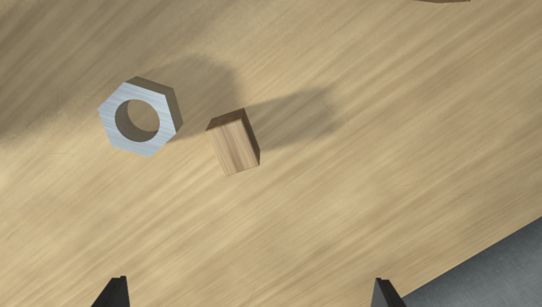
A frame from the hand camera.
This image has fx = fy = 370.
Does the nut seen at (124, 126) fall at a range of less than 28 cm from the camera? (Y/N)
Y
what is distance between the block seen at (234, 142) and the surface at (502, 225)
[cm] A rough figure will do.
The surface at (502, 225) lies at a distance from the block seen at (234, 142) of about 20 cm.
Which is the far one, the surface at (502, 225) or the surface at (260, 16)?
From the camera's viewpoint, the farther of the surface at (502, 225) and the surface at (260, 16) is the surface at (502, 225).
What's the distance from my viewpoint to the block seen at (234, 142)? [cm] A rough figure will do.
From the lens, the block seen at (234, 142) is about 20 cm away.
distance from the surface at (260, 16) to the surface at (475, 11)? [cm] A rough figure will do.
The distance from the surface at (260, 16) to the surface at (475, 11) is 12 cm.
